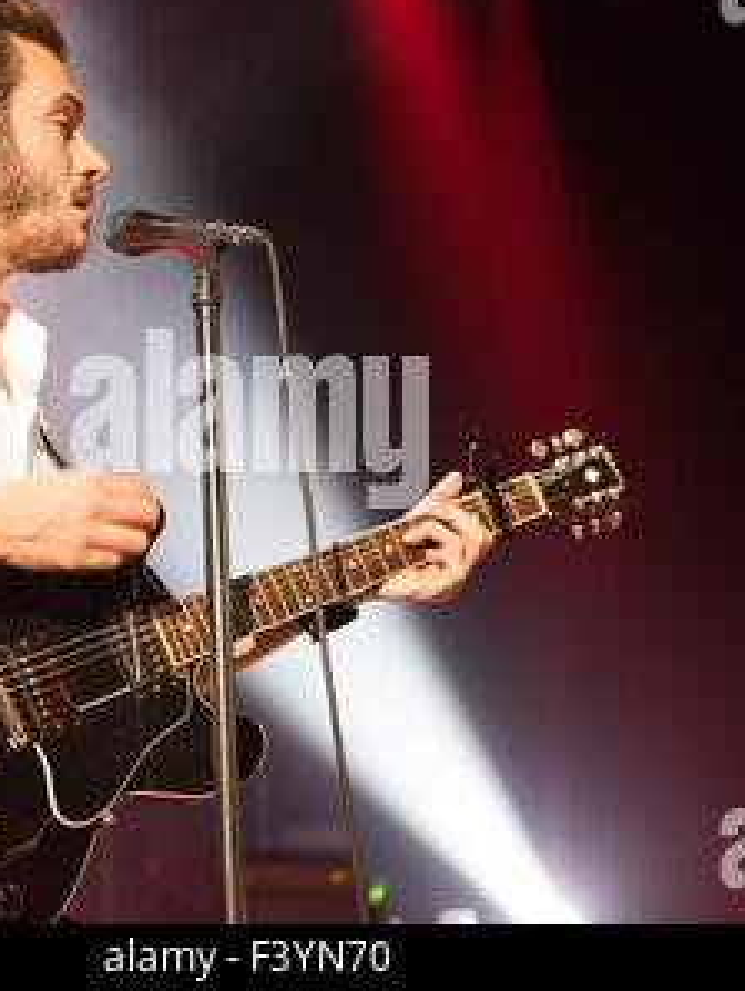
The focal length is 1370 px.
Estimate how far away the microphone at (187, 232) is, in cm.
212.9
